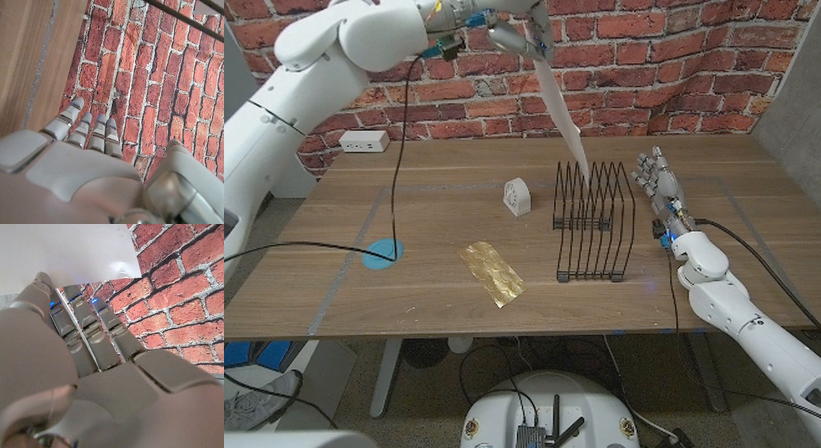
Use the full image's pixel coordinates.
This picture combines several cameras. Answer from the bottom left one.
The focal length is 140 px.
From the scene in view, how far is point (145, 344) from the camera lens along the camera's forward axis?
25.70 inches

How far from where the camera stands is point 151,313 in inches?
22.40

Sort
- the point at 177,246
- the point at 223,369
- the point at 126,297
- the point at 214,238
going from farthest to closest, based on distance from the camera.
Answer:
the point at 126,297, the point at 223,369, the point at 177,246, the point at 214,238

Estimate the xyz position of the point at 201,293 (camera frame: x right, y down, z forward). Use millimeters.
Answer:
(240, -107, 451)

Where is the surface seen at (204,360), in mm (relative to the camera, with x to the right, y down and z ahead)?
(289, 74, 521)

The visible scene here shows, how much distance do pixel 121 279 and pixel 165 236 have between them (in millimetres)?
182

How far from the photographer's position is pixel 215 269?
40.9cm

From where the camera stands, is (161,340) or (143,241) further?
(161,340)

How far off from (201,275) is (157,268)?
117 millimetres

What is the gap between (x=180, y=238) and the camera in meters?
0.419

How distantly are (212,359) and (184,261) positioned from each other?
11.32 inches

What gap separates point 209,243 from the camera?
15.43 inches

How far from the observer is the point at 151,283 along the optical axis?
1.697 ft

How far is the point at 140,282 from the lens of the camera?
537 mm

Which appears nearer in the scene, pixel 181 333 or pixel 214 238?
pixel 214 238

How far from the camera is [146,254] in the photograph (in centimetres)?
48.4

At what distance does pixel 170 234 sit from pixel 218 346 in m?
0.323

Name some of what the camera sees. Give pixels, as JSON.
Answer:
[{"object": "white sheet", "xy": [5, 255]}]
